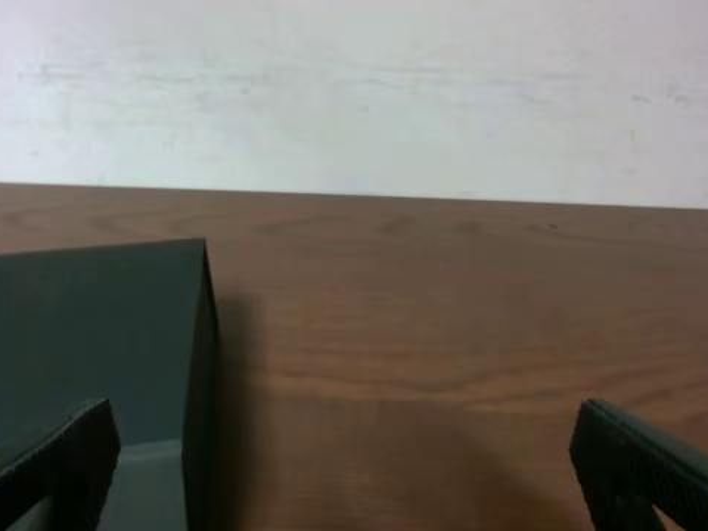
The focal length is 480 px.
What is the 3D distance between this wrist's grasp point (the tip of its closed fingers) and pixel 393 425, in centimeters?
22.2

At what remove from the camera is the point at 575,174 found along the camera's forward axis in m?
0.586

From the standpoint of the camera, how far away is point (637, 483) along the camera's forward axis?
77 mm

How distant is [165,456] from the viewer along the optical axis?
19.0 centimetres

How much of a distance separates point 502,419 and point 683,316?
0.707 ft

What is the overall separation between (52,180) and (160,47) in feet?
0.822

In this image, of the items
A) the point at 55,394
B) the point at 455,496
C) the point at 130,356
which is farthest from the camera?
the point at 455,496

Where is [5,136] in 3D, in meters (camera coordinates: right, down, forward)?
(-0.457, -0.169, 0.608)

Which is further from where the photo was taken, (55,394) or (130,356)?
(130,356)

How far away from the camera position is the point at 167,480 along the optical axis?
0.193 metres

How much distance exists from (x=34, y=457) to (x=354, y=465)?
0.231 meters

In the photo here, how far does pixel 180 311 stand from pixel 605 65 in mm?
514

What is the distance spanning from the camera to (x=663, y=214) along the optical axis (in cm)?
58.4

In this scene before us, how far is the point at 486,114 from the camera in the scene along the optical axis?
0.554m

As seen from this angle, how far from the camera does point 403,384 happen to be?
0.335 metres

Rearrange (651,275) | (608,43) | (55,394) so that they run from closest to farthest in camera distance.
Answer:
1. (55,394)
2. (651,275)
3. (608,43)

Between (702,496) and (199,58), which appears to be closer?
(702,496)

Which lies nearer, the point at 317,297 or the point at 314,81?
the point at 317,297

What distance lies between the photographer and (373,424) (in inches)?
12.02

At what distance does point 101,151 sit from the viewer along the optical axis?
1.992 feet

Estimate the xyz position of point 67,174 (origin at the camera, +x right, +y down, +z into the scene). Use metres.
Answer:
(-0.385, -0.122, 0.627)

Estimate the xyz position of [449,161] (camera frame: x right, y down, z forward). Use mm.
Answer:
(115, -126, 583)

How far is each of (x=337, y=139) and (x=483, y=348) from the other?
1.054 ft

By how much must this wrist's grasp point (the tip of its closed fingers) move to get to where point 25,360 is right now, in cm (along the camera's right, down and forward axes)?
(-15.9, 1.2, 13.4)

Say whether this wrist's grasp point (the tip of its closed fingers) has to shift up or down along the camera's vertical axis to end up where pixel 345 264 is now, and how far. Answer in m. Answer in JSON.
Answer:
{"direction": "up", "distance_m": 0.035}

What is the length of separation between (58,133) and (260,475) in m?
0.546

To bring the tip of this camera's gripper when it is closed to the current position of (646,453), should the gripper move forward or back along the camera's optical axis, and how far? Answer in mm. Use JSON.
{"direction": "back", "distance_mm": 21}
